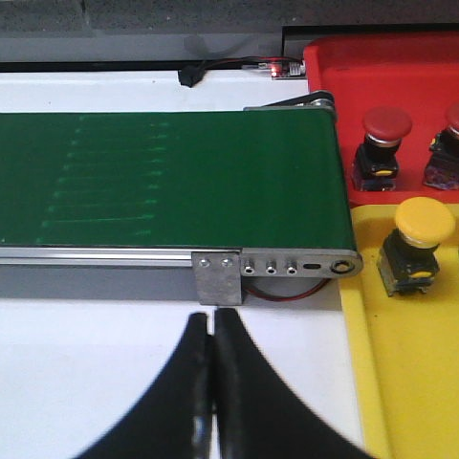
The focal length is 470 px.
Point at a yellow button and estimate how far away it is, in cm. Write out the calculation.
Pixel: (424, 219)
Edges: (410, 199), (439, 242)
Apparent size = √((439 − 410)² + (242 − 199)²) = 52 px
Physical size ≈ 3.5 cm
Depth = focal length × physical size / apparent size = 470 × 3.5 / 52 = 31.6 cm
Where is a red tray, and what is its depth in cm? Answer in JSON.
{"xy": [421, 72], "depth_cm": 53.7}
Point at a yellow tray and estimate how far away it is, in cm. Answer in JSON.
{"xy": [436, 353], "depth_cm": 32.5}
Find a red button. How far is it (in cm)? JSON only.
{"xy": [385, 123], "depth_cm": 37.1}
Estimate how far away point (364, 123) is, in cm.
37.9
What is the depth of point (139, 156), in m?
0.38
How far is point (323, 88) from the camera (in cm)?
50.4
